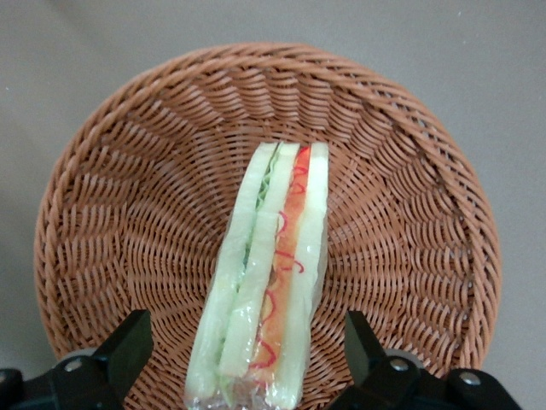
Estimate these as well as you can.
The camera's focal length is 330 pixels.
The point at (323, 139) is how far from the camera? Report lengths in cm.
23.2 centimeters
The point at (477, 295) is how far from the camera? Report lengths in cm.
19.1 centimeters
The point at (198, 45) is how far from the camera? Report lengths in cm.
24.2 centimeters
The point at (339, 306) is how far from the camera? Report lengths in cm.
24.4 centimeters
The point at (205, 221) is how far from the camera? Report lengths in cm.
24.4 centimeters
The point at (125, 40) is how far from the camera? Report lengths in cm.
24.6 centimeters
